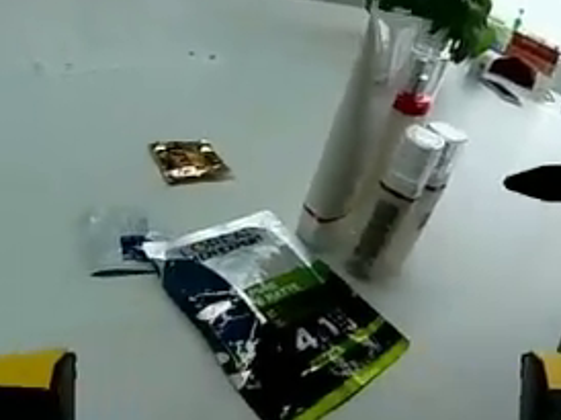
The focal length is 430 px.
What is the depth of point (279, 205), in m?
0.38
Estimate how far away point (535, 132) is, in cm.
89.8
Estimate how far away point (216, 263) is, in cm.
29.5
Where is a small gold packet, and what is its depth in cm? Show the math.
Pixel: (185, 160)
Edge pixels: (156, 162), (224, 162)
Apparent span = 224 − 156 = 68 px
Actual span ≈ 6.5 cm
Depth = focal length × actual span / apparent span = 430 × 6.5 / 68 = 41.1 cm
